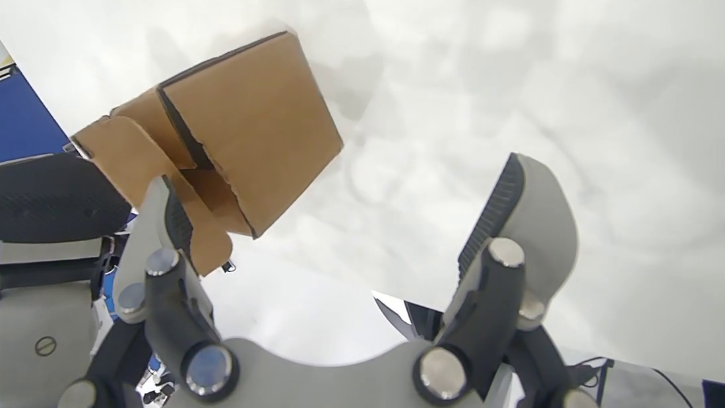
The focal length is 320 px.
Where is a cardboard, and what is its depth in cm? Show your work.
Pixel: (243, 127)
Opposite edges: (178, 74), (258, 235)
Size in the image = √((258 - 178)² + (235 - 74)²) = 180 px
True size ≈ 8.1 cm
Distance from the camera = focal length × true size / size in the image = 320 × 8.1 / 180 = 14.4 cm
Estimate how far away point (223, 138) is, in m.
0.139
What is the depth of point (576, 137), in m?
0.131
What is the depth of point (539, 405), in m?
0.066
